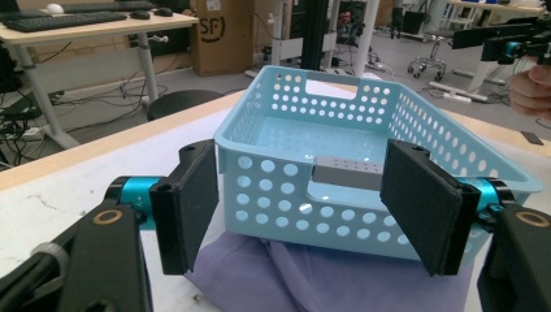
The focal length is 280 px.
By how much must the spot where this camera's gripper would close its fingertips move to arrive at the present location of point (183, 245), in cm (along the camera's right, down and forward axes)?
(-3.5, 2.2, -3.5)

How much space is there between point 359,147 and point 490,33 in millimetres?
245

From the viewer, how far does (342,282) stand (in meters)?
0.23

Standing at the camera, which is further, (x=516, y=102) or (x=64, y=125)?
(x=64, y=125)

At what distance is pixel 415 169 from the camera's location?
8.9 centimetres

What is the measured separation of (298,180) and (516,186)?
136 millimetres

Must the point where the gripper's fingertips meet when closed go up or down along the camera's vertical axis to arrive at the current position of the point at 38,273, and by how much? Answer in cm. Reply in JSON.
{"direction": "down", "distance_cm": 2.3}

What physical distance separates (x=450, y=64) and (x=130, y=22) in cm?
322.6

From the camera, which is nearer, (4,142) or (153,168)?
(153,168)

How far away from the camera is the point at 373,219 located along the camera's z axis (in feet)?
0.67

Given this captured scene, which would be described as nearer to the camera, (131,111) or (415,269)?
(415,269)

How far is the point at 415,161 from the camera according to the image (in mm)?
89

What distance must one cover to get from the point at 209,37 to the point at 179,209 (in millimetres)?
2627

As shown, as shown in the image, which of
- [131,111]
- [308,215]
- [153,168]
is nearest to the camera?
[308,215]

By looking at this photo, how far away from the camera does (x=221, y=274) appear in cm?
21.5

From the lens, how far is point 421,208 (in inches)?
3.37

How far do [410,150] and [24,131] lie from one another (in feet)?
6.71

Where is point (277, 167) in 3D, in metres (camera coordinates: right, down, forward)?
(0.001, 0.007, 0.189)

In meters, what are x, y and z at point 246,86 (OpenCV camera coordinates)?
(-0.258, -0.611, 2.474)

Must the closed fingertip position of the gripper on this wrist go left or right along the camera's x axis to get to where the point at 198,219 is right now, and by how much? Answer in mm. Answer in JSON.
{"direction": "left", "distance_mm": 34}

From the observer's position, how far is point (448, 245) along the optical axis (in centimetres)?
7.4

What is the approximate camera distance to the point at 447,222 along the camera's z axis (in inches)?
2.89

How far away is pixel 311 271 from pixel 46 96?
1672 millimetres

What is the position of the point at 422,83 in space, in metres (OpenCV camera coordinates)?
(1.382, -0.679, 2.633)

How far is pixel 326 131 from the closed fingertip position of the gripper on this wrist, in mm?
341

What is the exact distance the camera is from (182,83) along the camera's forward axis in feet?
7.95

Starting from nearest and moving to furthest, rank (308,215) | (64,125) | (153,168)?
(308,215)
(153,168)
(64,125)
